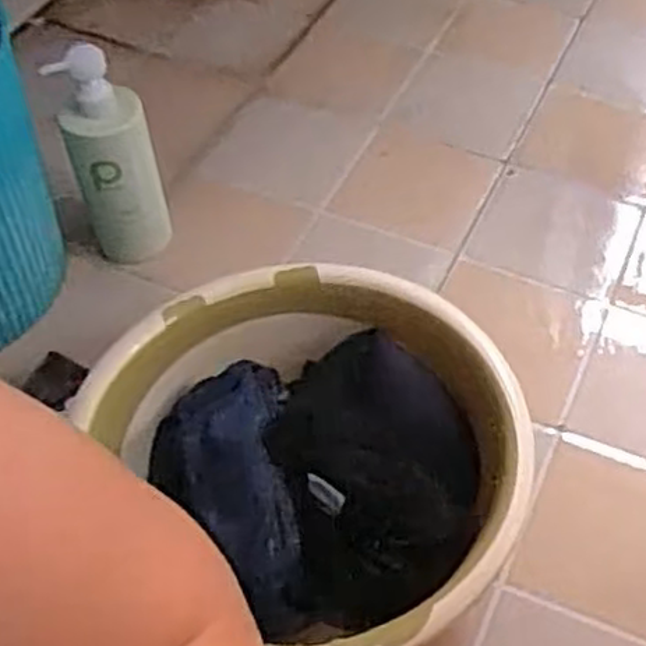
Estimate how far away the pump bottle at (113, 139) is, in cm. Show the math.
Opposite edges: (76, 42), (150, 258)
Physical size ≈ 20.1 cm
Size in the image = √((150 - 76)² + (258 - 42)²) = 228 px
Focal length ≈ 940 px
Distance = focal length × physical size / size in the image = 940 × 20.1 / 228 = 82.9 cm
